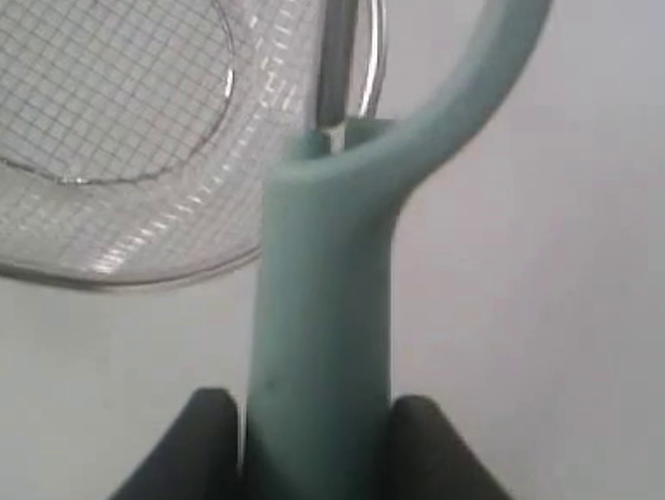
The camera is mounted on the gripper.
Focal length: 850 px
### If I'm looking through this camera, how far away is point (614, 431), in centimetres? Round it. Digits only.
39

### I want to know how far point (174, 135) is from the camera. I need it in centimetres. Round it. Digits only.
34

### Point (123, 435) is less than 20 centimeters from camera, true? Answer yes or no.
No

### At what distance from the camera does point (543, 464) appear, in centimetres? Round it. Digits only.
38

